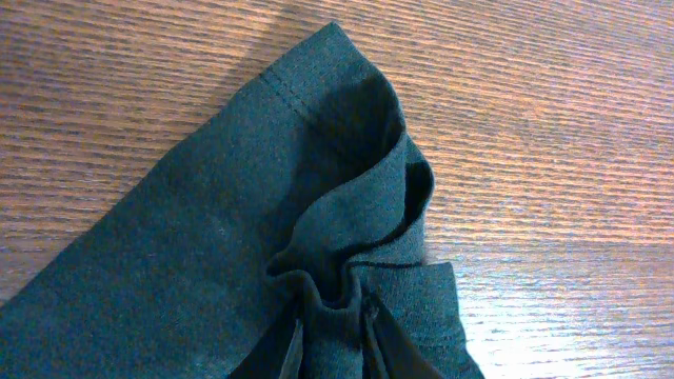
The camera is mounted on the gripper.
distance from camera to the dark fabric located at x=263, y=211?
3.9 in
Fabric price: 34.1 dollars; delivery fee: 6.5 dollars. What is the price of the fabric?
The fabric costs 34.1 dollars.
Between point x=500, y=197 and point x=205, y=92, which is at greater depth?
point x=500, y=197
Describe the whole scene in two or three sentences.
A piece of dark fabric lies on a brown surface with a wood-like grain. The cloth is gathered into raised folds near the middle and bottom of the view. Light reflects off the surface at the lower right.
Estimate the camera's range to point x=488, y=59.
4.7 in
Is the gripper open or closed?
The gripper can't be clearly seen in this photo, so it isn't possible to tell.
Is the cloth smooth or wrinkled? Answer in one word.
Wrinkled
